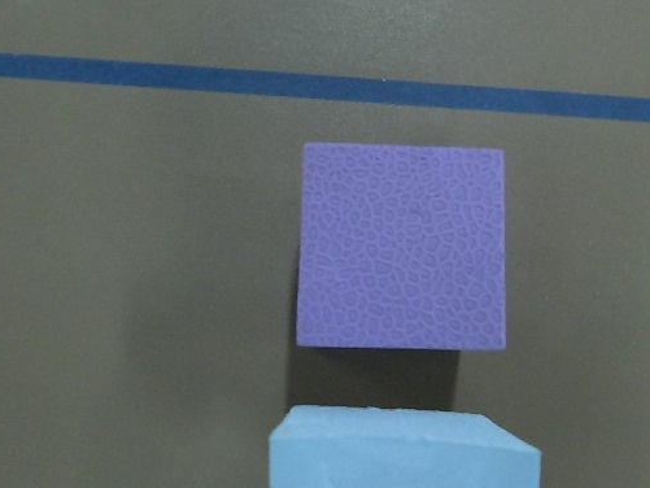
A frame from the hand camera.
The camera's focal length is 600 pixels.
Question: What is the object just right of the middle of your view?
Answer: A purple textured block

Question: distance camera the purple block at 402,247
I need it in millimetres.
Answer: 176 mm

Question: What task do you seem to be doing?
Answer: Probably reaching to pick something up

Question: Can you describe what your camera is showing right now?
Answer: I'm looking down at a plain grey-brown surface with a textured, square-topped object on it. A strip of tape crosses the surface near the top of the view, and a smooth, pale piece that may be part of my gripper pokes in at the bottom edge.

Question: is the camera less than 530 mm away from the spot at pixel 118,3
Answer: yes

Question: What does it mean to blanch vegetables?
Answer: Boil them briefly, then cool them in ice water

